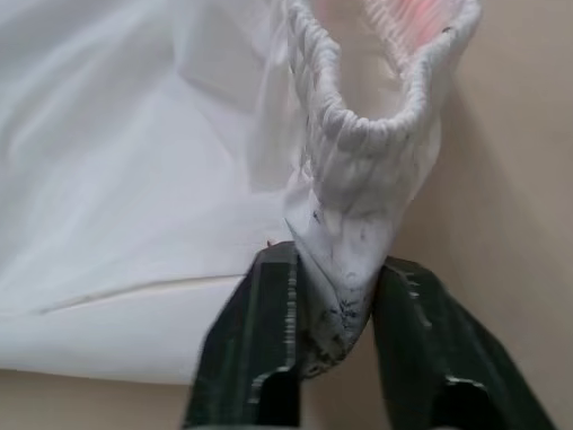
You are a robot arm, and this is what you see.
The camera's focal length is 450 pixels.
<question>what is distance of point 59,125 to the camera
Round it.</question>
<answer>20 cm</answer>
<question>Find the depth of point 88,49. Round it.</question>
<answer>22 cm</answer>
<question>Point 118,178: less than 8 cm from camera? (yes/no)</question>
<answer>No</answer>
<question>Need the camera-distance difference: point 77,235 minus point 309,234. Round it.</question>
<answer>8 cm</answer>
<question>the depth at point 29,37? Round it.</question>
<answer>23 cm</answer>
